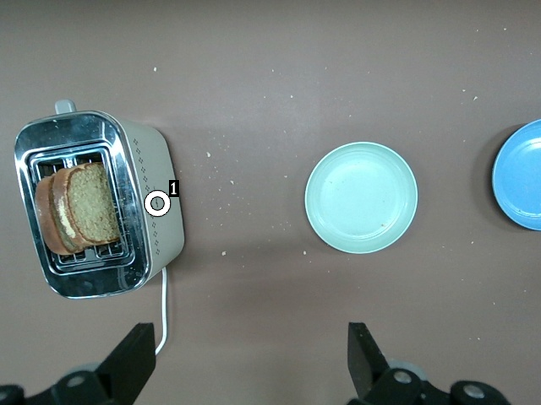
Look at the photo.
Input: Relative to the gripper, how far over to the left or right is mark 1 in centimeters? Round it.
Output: left 16 cm
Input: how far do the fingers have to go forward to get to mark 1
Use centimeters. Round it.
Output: approx. 33 cm
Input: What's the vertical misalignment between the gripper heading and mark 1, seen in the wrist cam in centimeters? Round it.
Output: up 4 cm
